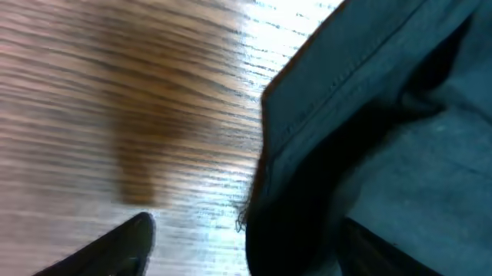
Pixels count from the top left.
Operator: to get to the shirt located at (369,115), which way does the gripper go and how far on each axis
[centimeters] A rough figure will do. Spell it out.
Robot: five centimetres right; three centimetres up; three centimetres forward
